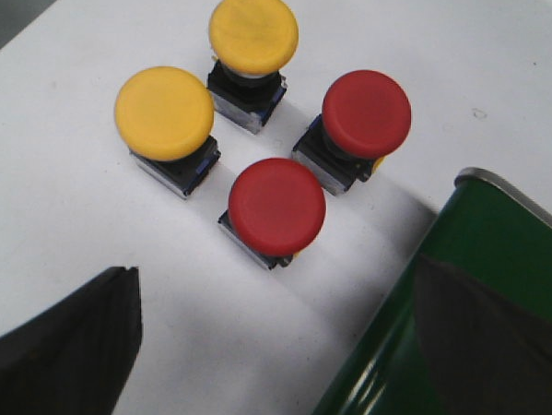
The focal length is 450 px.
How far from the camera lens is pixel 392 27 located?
28.4 cm

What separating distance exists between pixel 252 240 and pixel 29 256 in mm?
129

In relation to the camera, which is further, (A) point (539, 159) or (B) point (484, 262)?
(A) point (539, 159)

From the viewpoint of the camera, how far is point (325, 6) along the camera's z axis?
0.28m

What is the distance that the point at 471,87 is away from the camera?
0.28 meters

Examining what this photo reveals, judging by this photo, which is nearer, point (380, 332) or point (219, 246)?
point (380, 332)

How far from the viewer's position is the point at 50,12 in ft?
0.84

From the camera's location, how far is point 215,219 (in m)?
0.25

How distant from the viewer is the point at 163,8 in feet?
0.87

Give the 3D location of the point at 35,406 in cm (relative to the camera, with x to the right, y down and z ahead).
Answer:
(-3.6, 3.0, 6.9)

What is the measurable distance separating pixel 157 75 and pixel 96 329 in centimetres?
11.8

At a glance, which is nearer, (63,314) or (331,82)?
(63,314)

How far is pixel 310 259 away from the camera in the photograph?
0.815 ft

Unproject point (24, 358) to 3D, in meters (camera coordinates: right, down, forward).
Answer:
(-0.037, 0.022, 0.068)

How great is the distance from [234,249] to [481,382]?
16.9 centimetres

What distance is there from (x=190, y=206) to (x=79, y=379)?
0.546 feet

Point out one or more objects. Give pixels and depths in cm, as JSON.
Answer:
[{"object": "white table", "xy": [56, 201], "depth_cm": 23.6}]

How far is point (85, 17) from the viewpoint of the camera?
0.26 metres
